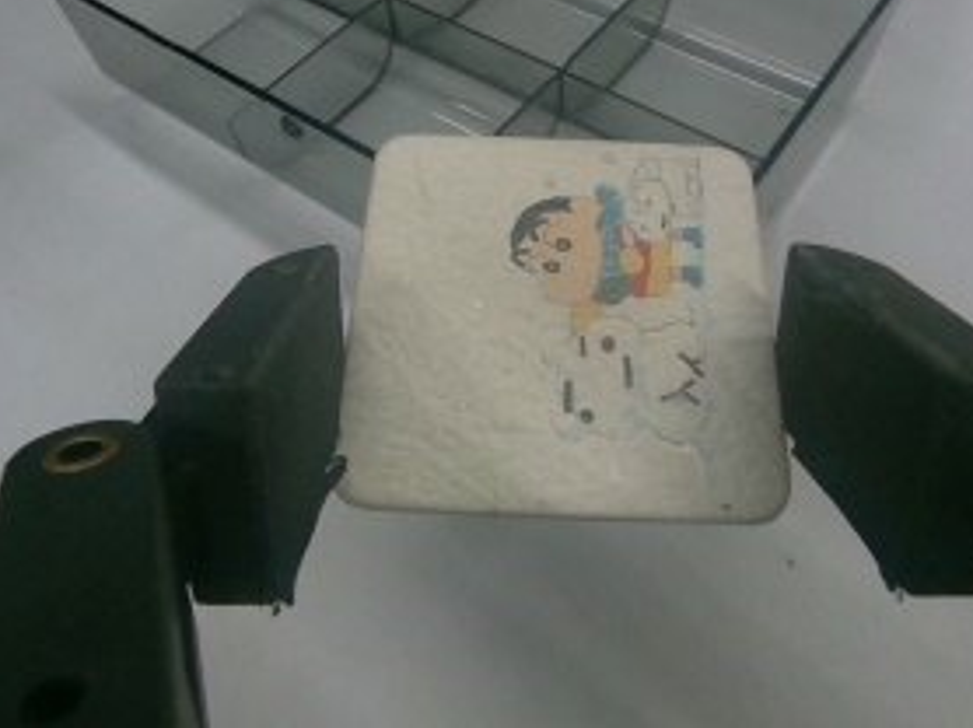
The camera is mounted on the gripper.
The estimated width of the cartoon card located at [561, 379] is 2.0 inches.
